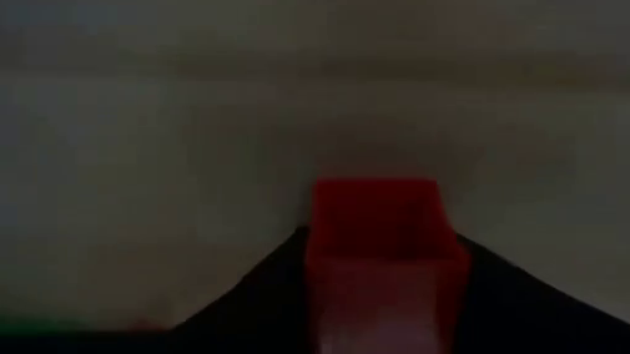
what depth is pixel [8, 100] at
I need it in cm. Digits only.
10.4

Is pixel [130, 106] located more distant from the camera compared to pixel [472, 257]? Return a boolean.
true

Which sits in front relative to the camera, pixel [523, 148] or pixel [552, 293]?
pixel [552, 293]

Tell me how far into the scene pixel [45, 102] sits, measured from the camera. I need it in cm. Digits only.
10.3

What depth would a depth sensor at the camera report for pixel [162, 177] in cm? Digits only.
11.0

